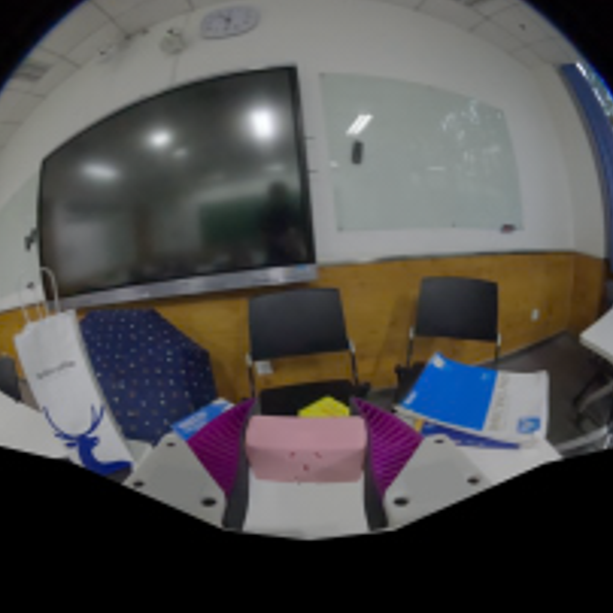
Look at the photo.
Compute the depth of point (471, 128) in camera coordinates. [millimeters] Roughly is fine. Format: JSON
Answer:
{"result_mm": 1184}
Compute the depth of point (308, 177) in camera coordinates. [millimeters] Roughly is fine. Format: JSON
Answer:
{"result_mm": 1137}
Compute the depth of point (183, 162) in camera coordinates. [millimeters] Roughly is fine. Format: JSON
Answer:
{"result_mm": 1038}
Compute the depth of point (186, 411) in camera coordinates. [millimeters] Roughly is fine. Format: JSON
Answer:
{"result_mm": 887}
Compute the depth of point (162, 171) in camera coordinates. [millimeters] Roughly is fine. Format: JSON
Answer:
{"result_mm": 1034}
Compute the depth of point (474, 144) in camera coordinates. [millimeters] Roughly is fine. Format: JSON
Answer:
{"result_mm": 1221}
